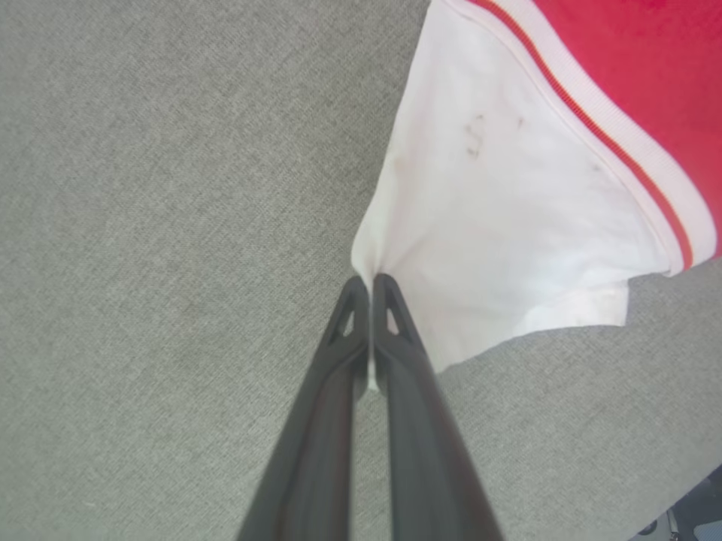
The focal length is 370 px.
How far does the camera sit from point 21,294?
0.199 metres

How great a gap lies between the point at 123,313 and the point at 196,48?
0.131 meters

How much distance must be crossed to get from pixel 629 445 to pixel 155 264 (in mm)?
248

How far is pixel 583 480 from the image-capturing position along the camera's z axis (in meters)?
0.177

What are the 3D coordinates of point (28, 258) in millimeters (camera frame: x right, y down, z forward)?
(-171, -6, 195)

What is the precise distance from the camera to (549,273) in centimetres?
15.2

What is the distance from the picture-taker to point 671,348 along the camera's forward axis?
159 mm

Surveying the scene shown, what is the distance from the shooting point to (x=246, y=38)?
0.162 m

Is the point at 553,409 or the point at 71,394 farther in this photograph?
the point at 71,394

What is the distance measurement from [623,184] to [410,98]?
0.317 feet

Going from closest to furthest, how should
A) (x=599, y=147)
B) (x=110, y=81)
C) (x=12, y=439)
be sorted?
(x=599, y=147)
(x=110, y=81)
(x=12, y=439)

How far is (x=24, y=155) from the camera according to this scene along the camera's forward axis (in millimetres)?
190

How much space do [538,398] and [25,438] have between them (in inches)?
10.80

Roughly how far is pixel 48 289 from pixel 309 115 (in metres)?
0.161

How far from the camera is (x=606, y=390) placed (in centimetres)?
16.5

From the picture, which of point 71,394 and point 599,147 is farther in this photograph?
point 71,394

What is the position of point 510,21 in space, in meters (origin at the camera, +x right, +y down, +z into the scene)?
(0.061, -0.102, 0.141)

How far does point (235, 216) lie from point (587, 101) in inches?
6.34

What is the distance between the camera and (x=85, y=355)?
7.68 inches

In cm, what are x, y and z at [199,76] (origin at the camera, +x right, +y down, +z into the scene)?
(-7.3, -8.8, 16.8)

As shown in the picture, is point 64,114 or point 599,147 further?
point 64,114

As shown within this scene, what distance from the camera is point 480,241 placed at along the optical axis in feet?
0.498

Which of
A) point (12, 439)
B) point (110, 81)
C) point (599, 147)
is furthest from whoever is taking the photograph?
point (12, 439)
